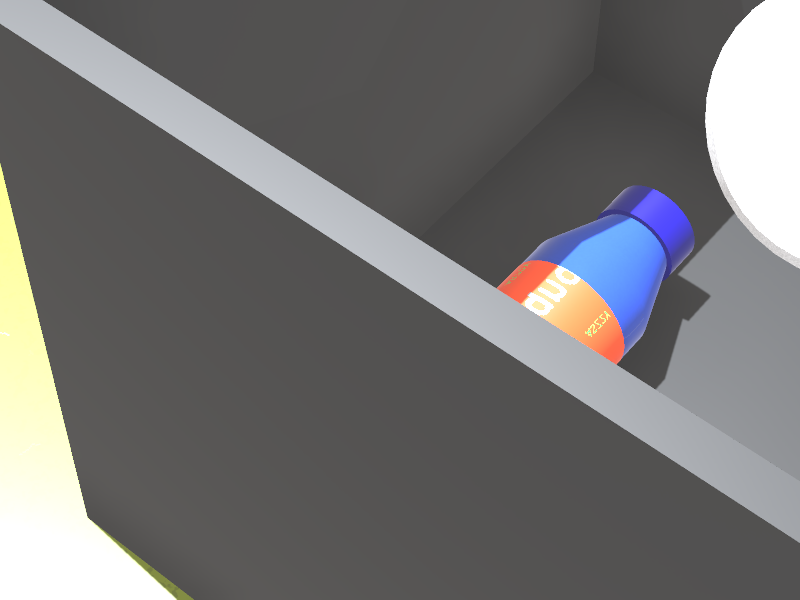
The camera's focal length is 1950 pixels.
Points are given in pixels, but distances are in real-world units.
How far is pixel (428, 142) located from pixel (66, 456)?

Roughly 152 mm.

Does the camera see pixel (723, 583) at a greater distance than pixel (66, 456)? Write 1 for yes and 0 for no.

0

Are the camera and pixel (151, 311) less than 200 mm apart? Write 1 for yes and 0 for no.

0

I'd like to know which is nearer the camera: pixel (428, 142) or pixel (487, 390).

Pixel (487, 390).

